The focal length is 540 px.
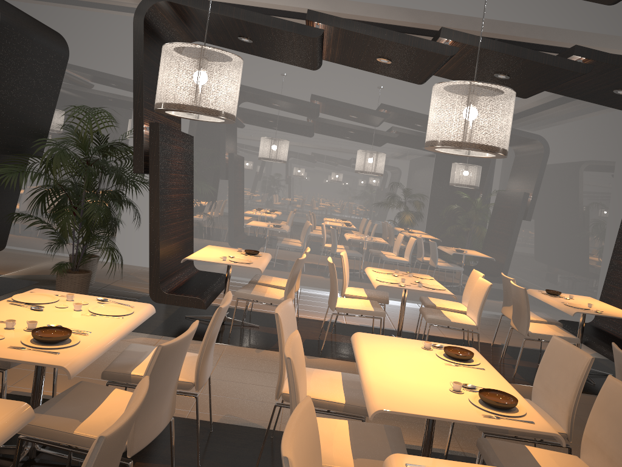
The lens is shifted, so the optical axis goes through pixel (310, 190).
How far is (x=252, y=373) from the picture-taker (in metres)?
4.38

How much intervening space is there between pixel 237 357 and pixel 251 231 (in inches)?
134

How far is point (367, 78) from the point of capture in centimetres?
796

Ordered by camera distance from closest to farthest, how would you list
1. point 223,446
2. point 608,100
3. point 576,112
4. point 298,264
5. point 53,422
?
point 53,422 < point 223,446 < point 298,264 < point 608,100 < point 576,112

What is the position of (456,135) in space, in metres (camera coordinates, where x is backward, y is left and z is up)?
(-3.92, -1.06, 0.41)

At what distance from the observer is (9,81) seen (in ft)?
17.7

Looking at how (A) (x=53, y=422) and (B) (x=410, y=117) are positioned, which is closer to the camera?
(A) (x=53, y=422)

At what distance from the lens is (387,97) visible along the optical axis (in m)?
7.97

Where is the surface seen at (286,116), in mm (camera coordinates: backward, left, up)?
(-7977, 365, 1109)

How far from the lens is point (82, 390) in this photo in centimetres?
254

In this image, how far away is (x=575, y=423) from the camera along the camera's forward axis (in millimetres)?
4231

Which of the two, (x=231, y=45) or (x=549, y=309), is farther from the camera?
(x=549, y=309)

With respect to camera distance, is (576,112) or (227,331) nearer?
(227,331)

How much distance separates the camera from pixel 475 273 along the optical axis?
20.0ft

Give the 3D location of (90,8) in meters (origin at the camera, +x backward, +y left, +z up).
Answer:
(-7.99, 3.28, 2.72)

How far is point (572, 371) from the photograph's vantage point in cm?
296

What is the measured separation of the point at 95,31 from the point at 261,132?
2.90 m

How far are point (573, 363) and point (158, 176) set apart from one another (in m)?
3.69

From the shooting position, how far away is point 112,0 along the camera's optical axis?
26.3ft

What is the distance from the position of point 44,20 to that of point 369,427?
7813 millimetres

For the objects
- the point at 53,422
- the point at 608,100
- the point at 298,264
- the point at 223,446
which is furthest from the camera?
the point at 608,100

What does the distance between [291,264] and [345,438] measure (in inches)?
220

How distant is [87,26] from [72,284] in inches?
168
